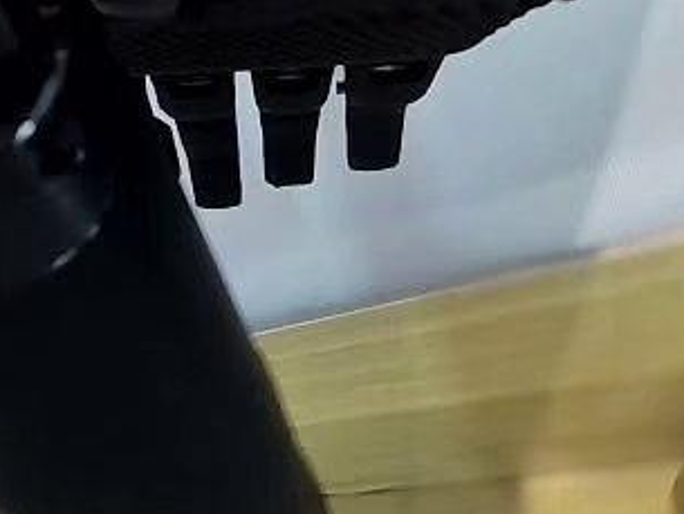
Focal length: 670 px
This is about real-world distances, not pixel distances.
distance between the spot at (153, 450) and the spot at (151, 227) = 0.9 inches
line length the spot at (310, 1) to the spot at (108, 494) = 2.1 inches
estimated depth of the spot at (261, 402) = 3.0 inches
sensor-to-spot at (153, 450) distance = 2.6 inches
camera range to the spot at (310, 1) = 2.4 inches
